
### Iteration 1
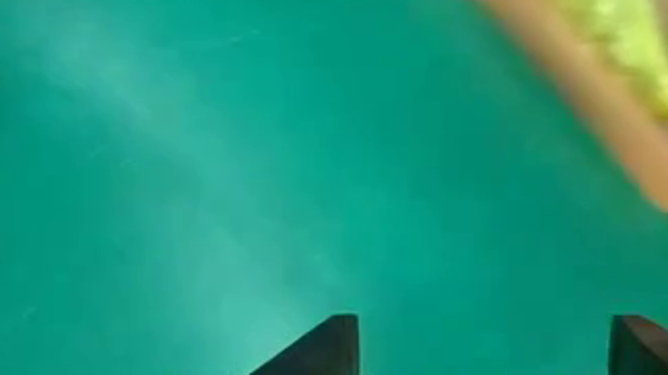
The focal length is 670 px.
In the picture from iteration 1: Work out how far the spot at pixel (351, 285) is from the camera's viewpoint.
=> 307 mm

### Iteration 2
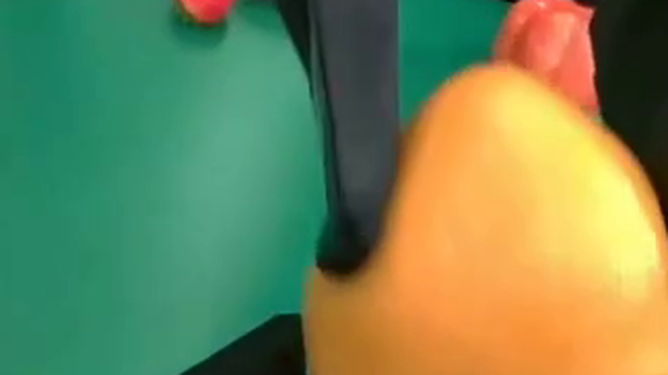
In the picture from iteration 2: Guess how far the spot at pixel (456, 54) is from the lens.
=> 428 mm
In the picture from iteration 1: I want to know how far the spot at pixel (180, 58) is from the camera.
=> 346 mm
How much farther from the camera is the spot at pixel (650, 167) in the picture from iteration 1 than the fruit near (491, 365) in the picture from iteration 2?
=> 187 mm
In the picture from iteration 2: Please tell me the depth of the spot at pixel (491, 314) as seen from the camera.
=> 74 mm
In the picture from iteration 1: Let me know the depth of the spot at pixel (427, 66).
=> 324 mm
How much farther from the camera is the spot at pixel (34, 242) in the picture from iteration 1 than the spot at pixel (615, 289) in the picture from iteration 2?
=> 263 mm
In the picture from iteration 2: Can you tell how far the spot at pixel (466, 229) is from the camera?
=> 77 mm
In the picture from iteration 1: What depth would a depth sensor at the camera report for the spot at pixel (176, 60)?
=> 346 mm
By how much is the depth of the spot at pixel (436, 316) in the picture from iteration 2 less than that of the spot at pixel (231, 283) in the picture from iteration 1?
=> 240 mm
